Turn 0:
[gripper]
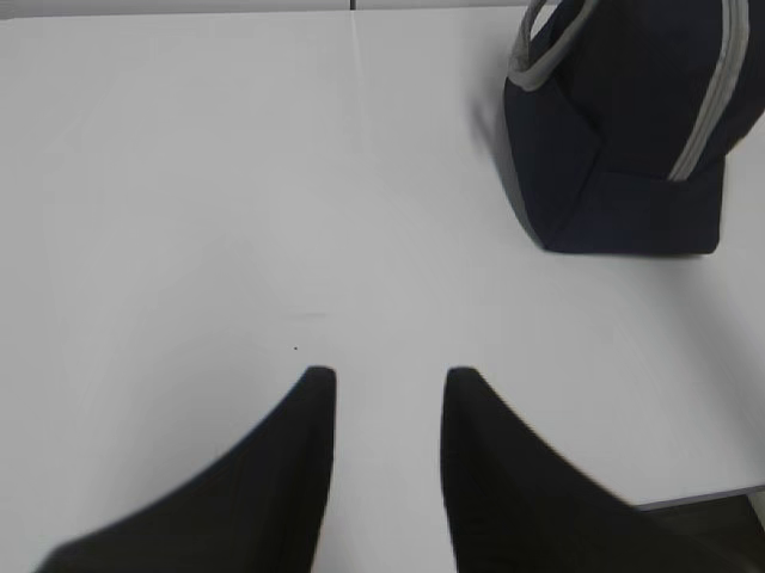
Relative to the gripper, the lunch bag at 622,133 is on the right.
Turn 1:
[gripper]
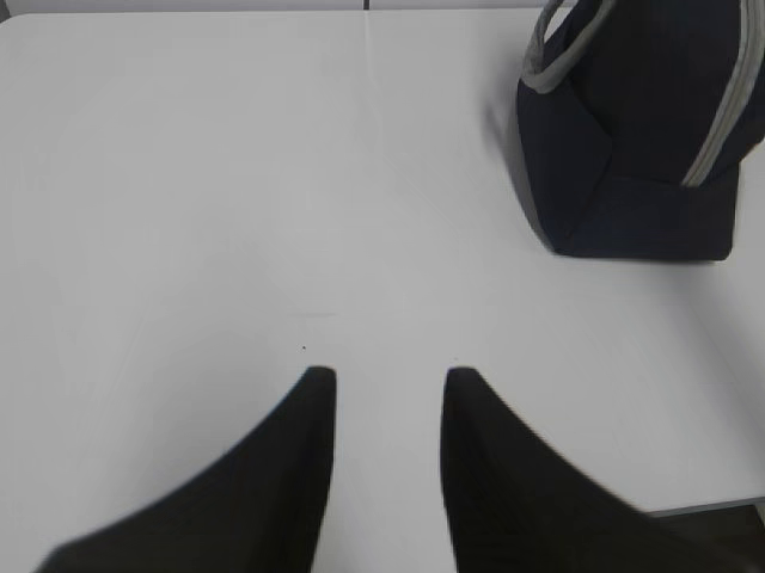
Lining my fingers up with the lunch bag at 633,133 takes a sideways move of 16.3 cm to the right.
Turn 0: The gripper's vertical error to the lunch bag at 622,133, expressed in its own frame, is 1.4 cm up.
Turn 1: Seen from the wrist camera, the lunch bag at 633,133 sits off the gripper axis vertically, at 1.5 cm up.
